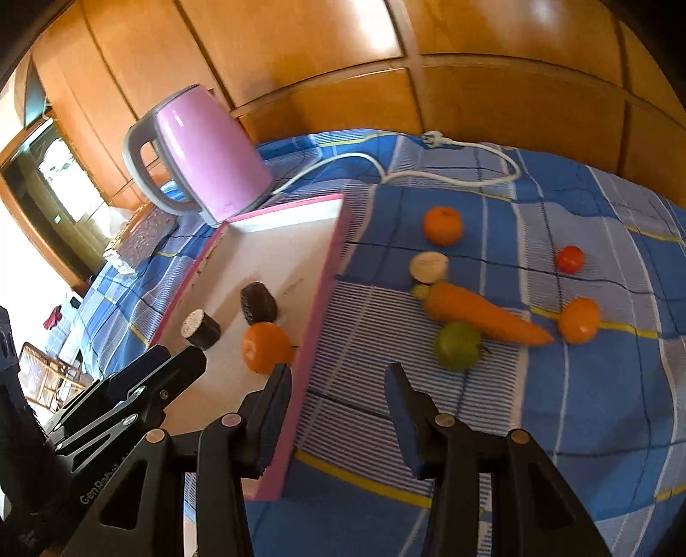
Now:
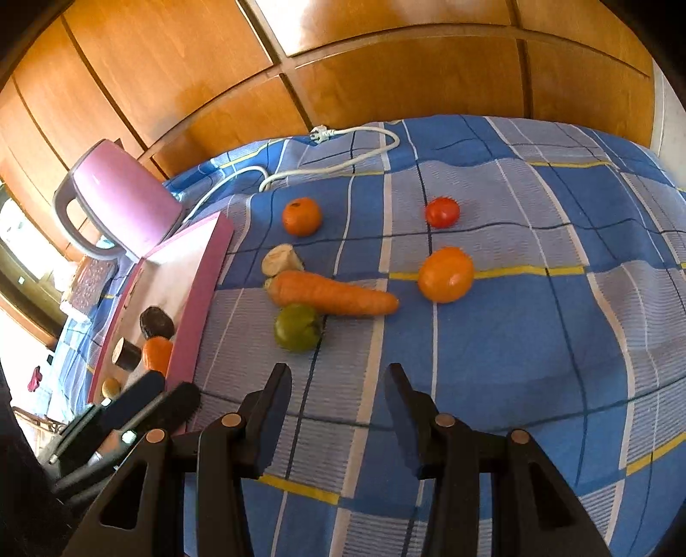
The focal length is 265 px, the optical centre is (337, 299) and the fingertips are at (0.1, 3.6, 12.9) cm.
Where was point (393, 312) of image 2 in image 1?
[539, 345]
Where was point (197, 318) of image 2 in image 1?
[321, 309]
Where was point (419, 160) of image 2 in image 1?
[543, 198]
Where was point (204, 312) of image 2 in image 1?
[326, 303]
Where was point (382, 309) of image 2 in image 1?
[534, 341]
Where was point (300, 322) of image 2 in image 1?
[469, 341]
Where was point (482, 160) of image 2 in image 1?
[592, 213]
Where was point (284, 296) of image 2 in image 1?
[450, 310]
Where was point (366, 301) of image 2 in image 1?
[523, 332]
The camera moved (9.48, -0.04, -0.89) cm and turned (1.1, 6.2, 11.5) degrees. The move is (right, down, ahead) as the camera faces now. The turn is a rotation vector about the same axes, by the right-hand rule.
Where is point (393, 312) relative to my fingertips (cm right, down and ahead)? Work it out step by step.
In image 1: (539, 345)
Lens distortion: too large to triangulate
Depth ≈ 16.3 cm
Right of the camera = (x − centre x) × depth ÷ focal length = (393 − 337) × 16.3 ÷ 265 = 3.4 cm
Down from the camera = (y − centre y) × depth ÷ focal length = (312 − 299) × 16.3 ÷ 265 = 0.8 cm
From the fingertips = (right, down, depth) − fingertips = (3.4, 0.8, 16.3) − (0.1, 3.6, 12.9) = (3.3, -2.8, 3.4) cm
If I closed now, would that point be between the fingertips? no
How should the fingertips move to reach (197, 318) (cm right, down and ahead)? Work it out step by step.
In image 1: (321, 309)
Lens distortion: too large to triangulate
Depth ≈ 21.6 cm
Right of the camera ≈ -12.8 cm
Down from the camera ≈ 1.7 cm
From the fingertips = (right, down, depth) − fingertips = (-12.8, 1.7, 21.6) − (0.1, 3.6, 12.9) = (-12.9, -1.9, 8.7) cm
If I closed now, would that point be between the fingertips? no
